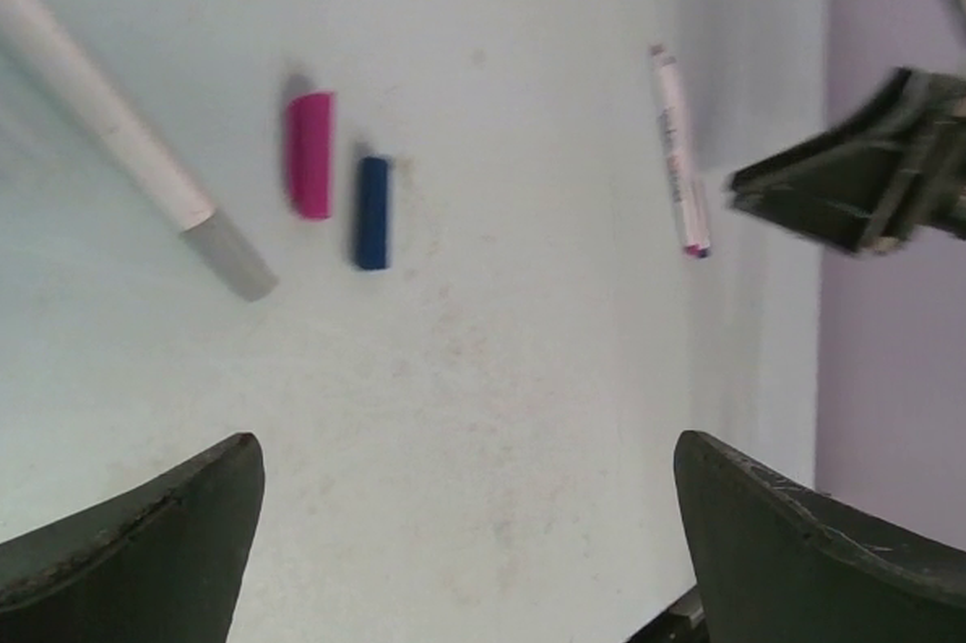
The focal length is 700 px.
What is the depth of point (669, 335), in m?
0.46
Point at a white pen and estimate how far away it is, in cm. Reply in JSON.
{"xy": [687, 194], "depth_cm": 45.7}
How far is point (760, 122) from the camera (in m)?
0.58
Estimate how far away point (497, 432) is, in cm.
32.7
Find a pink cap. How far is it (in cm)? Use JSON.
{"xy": [314, 106], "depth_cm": 22.9}
